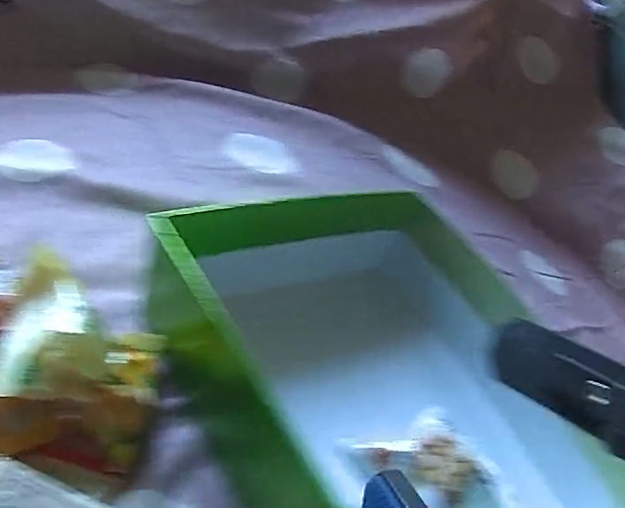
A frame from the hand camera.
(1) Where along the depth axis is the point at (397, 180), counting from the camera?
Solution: 55.5 cm.
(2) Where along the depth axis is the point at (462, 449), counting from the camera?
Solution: 23.7 cm.
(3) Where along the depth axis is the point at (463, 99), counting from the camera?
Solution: 68.2 cm.
